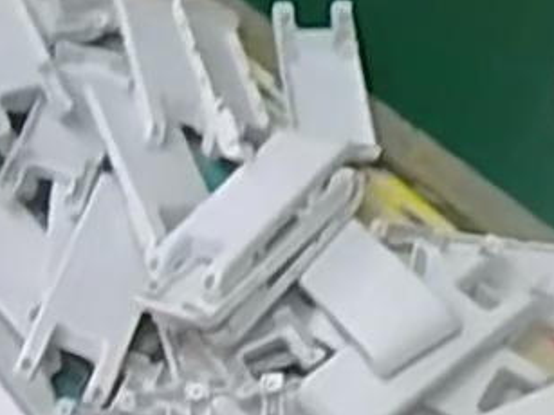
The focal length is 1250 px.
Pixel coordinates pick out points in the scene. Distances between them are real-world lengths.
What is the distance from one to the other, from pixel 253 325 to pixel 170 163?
90 millimetres

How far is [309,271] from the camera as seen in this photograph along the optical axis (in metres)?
0.528

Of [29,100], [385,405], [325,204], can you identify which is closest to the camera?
[385,405]

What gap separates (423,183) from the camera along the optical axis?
583 millimetres

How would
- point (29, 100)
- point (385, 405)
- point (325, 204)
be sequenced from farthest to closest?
1. point (29, 100)
2. point (325, 204)
3. point (385, 405)

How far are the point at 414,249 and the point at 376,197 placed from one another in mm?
33

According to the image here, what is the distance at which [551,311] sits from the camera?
1.705ft

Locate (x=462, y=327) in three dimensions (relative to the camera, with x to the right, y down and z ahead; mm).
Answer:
(74, 47, 492)

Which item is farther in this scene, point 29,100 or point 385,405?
point 29,100

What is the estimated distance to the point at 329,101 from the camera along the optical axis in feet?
1.976

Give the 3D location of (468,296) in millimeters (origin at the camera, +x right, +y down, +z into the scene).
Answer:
(79, 37, 512)

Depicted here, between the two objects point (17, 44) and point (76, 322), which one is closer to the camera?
point (76, 322)

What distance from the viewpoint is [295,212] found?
0.535 metres

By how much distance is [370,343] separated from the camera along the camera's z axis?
497 mm

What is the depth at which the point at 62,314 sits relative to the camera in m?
0.522

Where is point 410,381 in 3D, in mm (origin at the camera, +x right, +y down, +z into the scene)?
(52, 68, 484)

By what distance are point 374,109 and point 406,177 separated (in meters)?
0.039

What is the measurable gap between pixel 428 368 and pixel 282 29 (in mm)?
216

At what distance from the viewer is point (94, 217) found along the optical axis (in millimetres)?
546

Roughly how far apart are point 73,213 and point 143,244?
39 millimetres

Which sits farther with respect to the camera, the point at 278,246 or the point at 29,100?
the point at 29,100

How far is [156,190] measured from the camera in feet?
1.789

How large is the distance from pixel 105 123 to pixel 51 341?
0.361 ft
